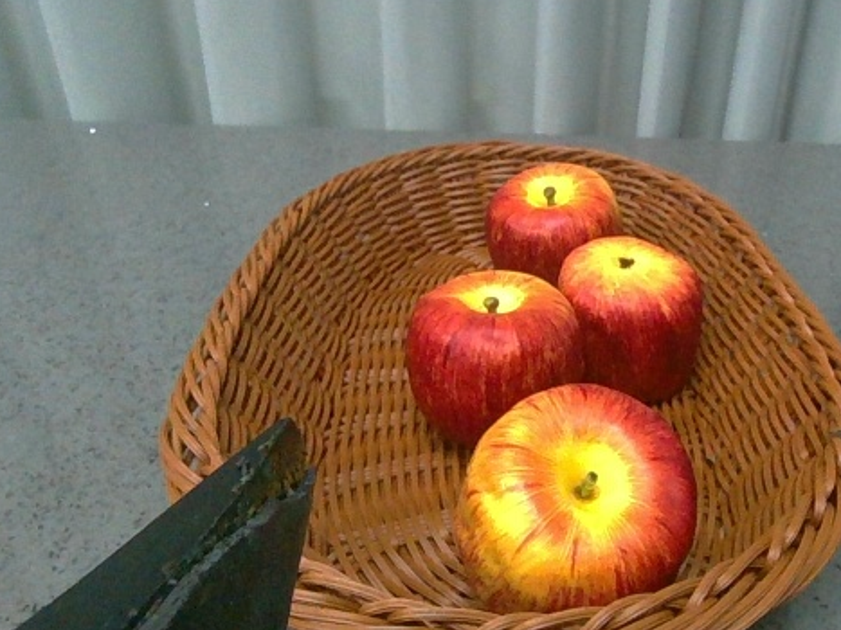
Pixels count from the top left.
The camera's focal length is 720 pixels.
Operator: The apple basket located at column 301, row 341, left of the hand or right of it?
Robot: Left, as far as I can tell.
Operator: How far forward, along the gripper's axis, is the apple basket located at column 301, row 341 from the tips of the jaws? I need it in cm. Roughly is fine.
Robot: 19 centimeters from the fingertips.
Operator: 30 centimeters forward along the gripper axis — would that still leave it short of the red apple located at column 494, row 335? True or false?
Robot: False.
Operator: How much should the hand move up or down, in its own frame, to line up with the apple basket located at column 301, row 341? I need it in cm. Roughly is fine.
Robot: The gripper should go 12 centimeters down.
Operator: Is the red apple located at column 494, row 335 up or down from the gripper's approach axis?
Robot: Move the gripper down.
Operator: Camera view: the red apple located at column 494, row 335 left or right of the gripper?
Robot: Left, I think.
